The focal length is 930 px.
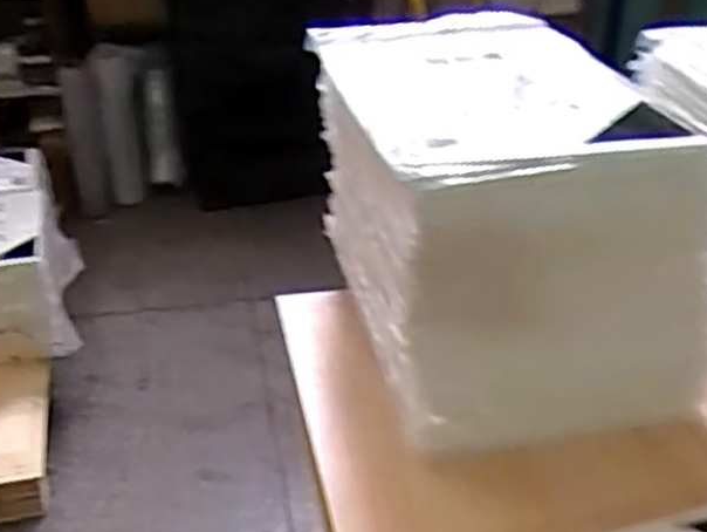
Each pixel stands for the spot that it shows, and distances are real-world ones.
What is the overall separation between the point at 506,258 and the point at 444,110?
1.411ft

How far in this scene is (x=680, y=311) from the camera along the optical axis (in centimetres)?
81.9

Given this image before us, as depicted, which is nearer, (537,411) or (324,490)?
(324,490)

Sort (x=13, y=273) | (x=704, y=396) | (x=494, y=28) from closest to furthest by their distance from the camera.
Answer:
1. (x=704, y=396)
2. (x=494, y=28)
3. (x=13, y=273)

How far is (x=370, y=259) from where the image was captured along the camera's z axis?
3.087 ft

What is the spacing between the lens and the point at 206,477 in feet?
6.666

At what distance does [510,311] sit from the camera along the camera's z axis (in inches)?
32.76

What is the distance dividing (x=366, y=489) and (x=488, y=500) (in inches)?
4.25

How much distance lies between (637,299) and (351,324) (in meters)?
0.333

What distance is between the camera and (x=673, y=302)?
0.813m

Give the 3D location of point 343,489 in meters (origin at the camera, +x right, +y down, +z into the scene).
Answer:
(-0.009, 0.199, 0.836)

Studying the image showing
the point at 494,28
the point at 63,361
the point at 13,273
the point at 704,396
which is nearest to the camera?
the point at 704,396

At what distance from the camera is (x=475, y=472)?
819mm

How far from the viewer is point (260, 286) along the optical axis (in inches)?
105.03

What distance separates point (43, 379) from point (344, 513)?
5.118 feet

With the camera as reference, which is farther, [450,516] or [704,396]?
[704,396]

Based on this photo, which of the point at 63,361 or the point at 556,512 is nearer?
the point at 556,512

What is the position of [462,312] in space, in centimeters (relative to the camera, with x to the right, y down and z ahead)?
(9.8, 4.1, 83.6)

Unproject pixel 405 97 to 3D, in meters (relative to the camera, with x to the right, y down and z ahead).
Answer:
(0.067, -0.216, 1.195)

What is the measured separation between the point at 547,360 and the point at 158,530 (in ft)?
4.144

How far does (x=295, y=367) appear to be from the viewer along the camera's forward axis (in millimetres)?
960

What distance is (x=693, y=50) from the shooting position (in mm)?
1094

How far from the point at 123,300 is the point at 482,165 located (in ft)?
7.157
